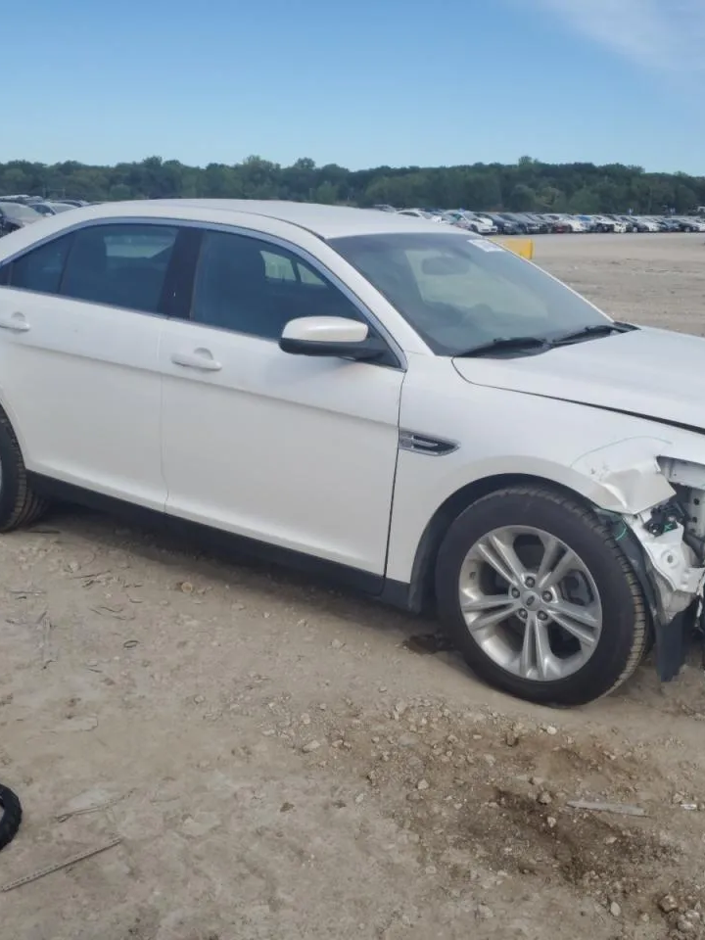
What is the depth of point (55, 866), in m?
3.034
